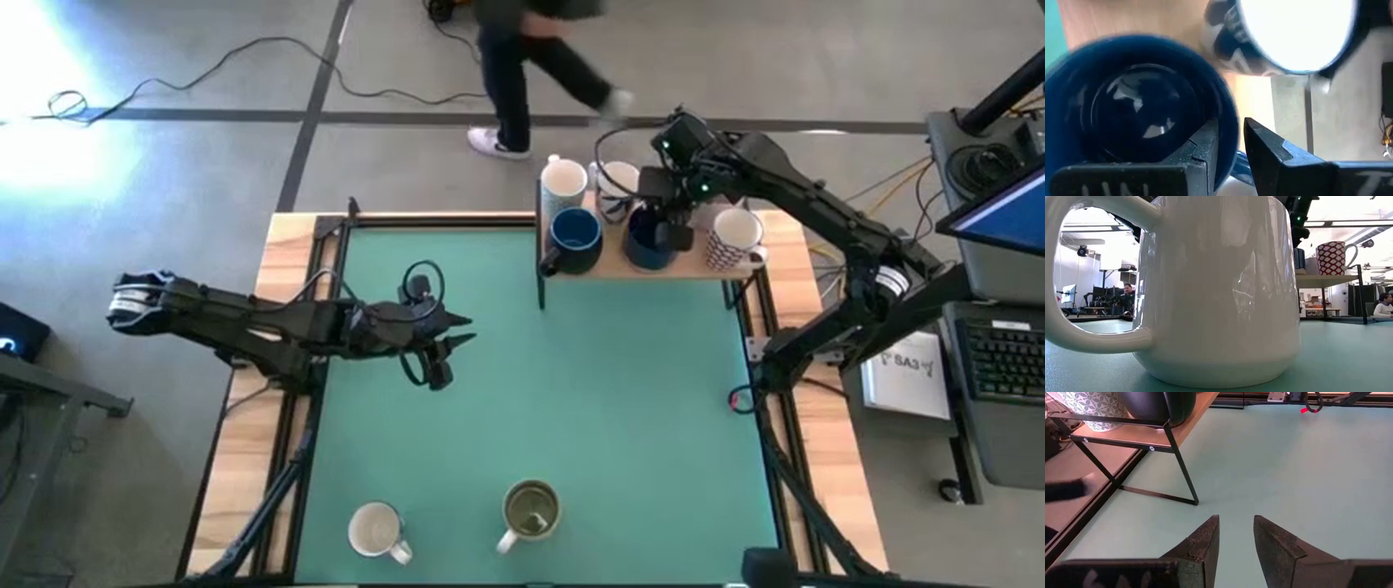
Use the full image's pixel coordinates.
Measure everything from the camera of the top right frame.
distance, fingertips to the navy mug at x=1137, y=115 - 0.073 m
